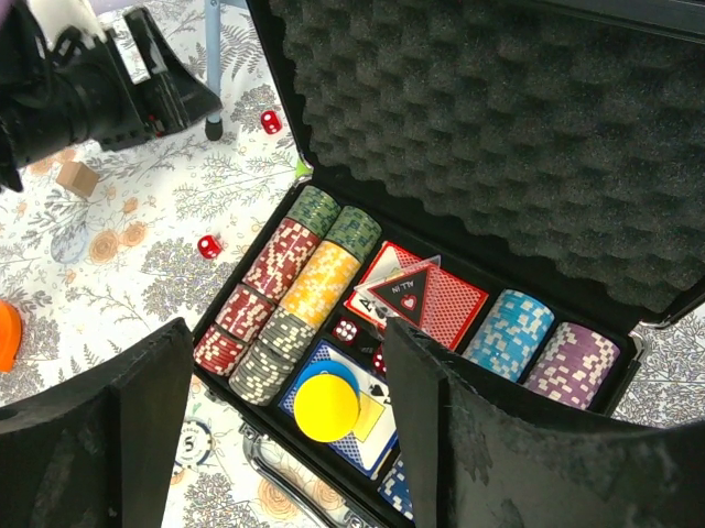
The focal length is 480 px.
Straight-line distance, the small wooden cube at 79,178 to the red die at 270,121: 24 cm.
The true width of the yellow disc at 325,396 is 5 cm.
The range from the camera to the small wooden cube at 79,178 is 56 cm.
